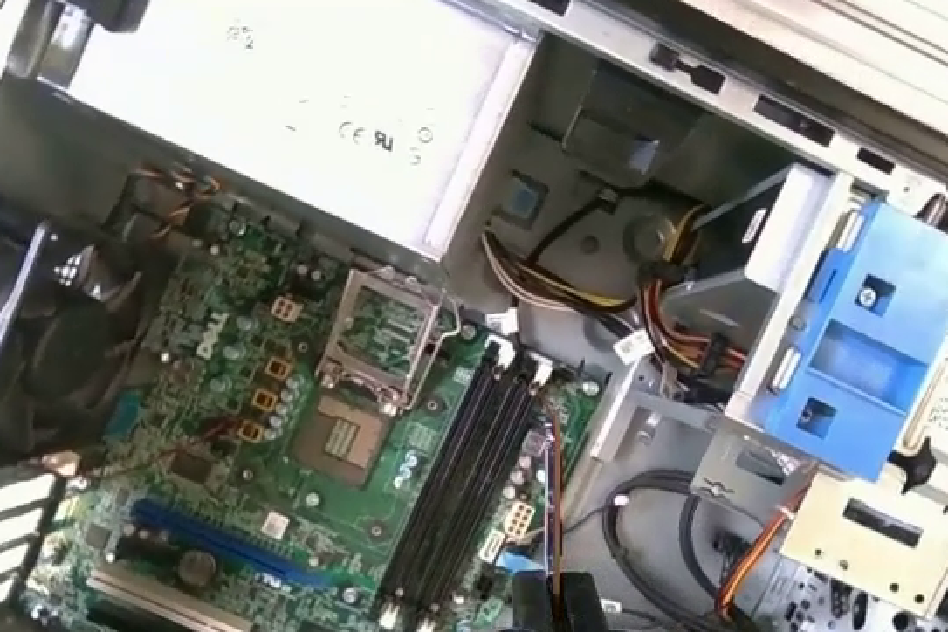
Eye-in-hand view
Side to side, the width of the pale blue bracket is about 0.047 m.
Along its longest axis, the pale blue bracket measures 0.081 m.
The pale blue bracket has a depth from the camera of 0.219 m.
